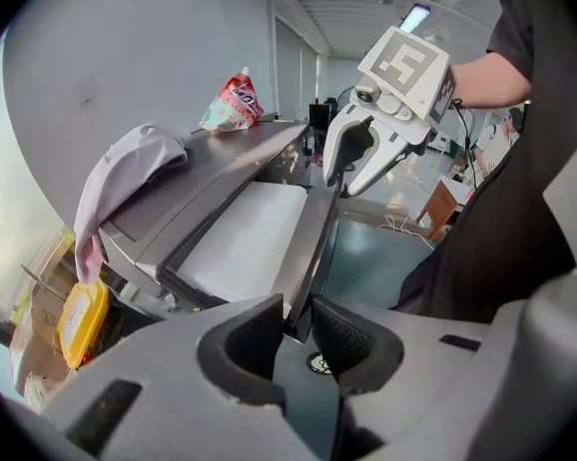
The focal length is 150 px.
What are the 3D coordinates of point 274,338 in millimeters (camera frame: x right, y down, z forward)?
(-10, 75, 93)

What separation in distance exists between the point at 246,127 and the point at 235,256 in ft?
1.437

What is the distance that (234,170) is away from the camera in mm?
208

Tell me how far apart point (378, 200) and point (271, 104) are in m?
1.910

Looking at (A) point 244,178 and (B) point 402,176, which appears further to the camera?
(B) point 402,176

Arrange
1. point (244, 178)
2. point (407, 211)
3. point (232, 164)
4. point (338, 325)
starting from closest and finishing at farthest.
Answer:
point (338, 325) < point (244, 178) < point (232, 164) < point (407, 211)

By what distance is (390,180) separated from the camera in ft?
6.776

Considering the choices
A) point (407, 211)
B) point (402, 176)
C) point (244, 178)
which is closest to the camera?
point (244, 178)

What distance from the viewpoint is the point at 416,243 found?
3.481 ft

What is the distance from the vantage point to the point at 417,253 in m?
0.998

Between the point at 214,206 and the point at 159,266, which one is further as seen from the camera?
the point at 214,206

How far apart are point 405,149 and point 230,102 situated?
48.5cm

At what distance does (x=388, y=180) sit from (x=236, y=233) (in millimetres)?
2656

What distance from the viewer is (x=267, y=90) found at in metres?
1.440

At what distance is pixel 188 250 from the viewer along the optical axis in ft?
0.457

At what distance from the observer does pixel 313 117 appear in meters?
2.412

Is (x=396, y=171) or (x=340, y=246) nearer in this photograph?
(x=340, y=246)

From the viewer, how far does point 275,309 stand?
0.098m

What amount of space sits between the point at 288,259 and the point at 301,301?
47mm

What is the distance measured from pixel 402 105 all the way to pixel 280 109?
2287 millimetres

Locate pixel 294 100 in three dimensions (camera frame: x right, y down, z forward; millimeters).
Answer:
(113, -2716, 2507)

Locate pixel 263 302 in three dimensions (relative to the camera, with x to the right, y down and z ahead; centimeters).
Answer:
(-1.7, 4.9, 9.6)

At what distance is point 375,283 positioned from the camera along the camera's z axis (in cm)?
90.7
